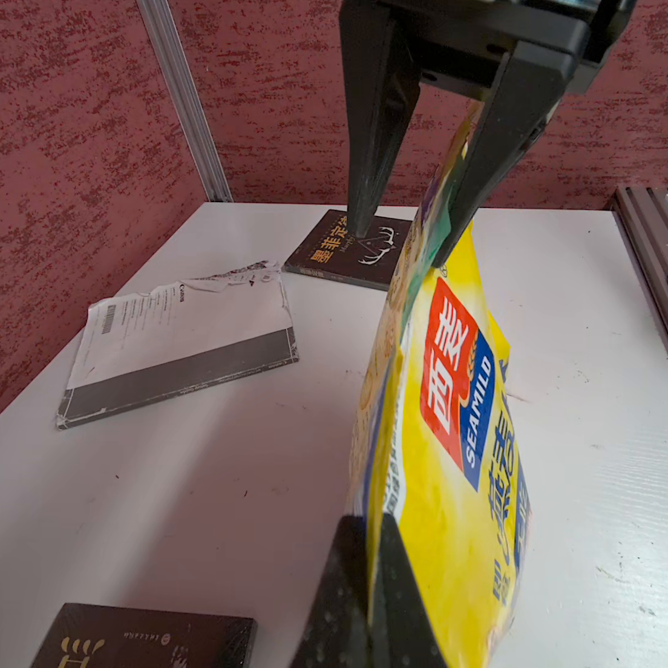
Wrist image vertical direction from the gripper axis for the dark book at 98,636:
down
the dark book at 98,636 lateral displacement from the jaws:
19 cm to the left
